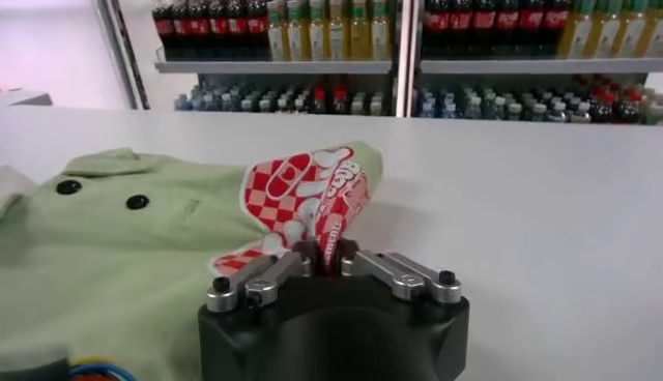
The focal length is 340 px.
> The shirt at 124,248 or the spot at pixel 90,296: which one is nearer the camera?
the spot at pixel 90,296
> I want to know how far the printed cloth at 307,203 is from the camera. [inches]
approximately 10.5 in
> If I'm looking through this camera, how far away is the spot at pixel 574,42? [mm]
approximately 1075 mm
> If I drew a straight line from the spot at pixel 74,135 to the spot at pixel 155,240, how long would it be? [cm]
approximately 28.8 cm
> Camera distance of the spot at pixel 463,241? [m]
approximately 0.235 m
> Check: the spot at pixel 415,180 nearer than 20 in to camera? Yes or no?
yes
